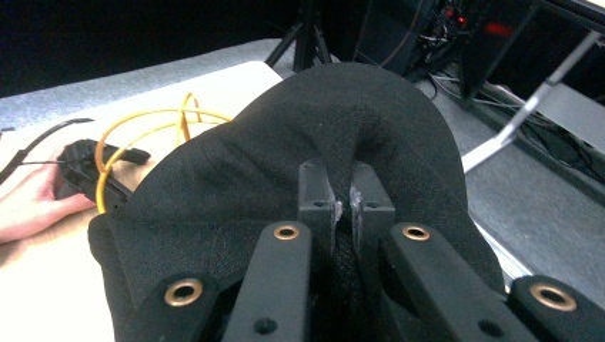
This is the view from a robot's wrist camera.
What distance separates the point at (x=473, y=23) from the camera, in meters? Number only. 1.690
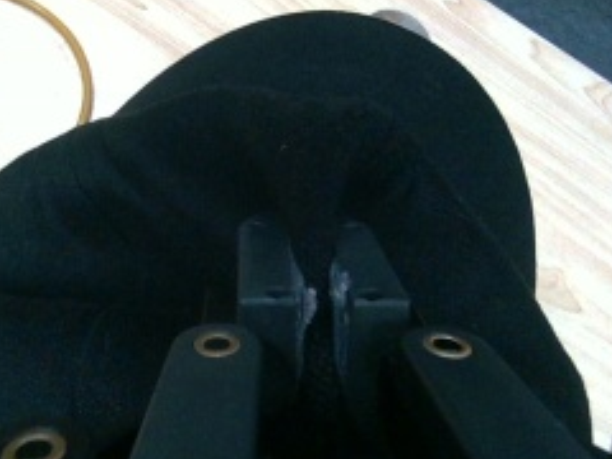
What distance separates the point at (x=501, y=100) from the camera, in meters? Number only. 0.404
